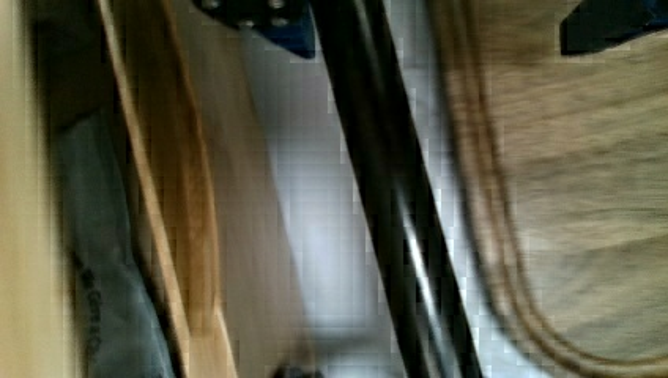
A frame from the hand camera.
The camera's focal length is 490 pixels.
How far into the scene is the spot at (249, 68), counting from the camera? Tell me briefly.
Roughly 232 millimetres.

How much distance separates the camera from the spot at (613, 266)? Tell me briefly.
I'd estimate 202 millimetres.

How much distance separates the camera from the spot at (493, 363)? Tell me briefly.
Depth: 220 millimetres.

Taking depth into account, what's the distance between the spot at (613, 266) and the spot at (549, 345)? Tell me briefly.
It comes to 42 millimetres.

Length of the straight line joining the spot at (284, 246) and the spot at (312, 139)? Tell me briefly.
52 millimetres

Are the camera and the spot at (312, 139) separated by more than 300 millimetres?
no

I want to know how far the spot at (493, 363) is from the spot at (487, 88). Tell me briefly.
122 millimetres or so.

